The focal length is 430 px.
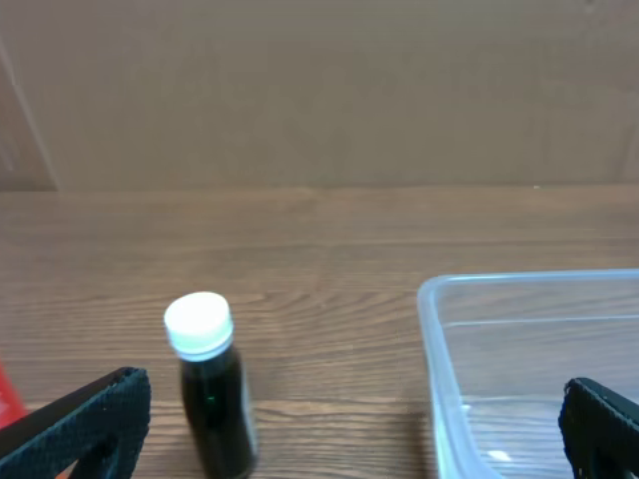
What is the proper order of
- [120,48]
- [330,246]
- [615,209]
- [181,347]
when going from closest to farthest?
[181,347] < [330,246] < [615,209] < [120,48]

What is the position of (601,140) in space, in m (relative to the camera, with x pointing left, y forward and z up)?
(-0.383, 0.555, 0.135)

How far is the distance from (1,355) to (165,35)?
387 mm

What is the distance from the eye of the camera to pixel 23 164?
2.091ft

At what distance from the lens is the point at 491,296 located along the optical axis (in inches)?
9.75

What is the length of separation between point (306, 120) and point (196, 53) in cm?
15.5

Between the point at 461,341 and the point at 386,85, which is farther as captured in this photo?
the point at 386,85

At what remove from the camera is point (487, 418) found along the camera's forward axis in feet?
0.903

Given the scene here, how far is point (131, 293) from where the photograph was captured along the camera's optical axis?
42.2cm

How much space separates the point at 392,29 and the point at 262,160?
9.31 inches

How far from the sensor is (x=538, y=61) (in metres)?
0.514

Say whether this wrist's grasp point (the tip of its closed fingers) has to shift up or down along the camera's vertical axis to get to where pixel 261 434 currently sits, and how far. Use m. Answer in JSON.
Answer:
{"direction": "down", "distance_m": 0.091}

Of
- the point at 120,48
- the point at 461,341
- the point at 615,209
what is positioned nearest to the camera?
the point at 461,341

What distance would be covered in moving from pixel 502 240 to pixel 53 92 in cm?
58.9

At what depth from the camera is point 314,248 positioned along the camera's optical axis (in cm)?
47.7

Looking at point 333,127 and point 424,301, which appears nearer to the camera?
point 424,301

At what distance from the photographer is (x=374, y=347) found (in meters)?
0.339

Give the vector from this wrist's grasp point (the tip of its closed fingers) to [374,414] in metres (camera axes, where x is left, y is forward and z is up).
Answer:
(-0.030, 0.191, -0.083)

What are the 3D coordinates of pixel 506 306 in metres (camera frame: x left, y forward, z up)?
(-0.113, 0.252, -0.041)

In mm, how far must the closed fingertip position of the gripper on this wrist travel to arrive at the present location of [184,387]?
152

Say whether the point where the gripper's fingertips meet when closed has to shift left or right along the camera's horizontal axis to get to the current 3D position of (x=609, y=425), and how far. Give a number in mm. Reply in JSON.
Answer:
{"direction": "right", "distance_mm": 46}

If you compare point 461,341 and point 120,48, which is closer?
point 461,341

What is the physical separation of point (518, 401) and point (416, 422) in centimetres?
7.4

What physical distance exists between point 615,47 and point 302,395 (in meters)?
0.545

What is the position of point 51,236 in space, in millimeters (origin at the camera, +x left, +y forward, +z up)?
(316, 535, 4)

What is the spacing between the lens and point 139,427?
9.5 centimetres

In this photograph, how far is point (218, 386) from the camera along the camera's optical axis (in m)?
0.218
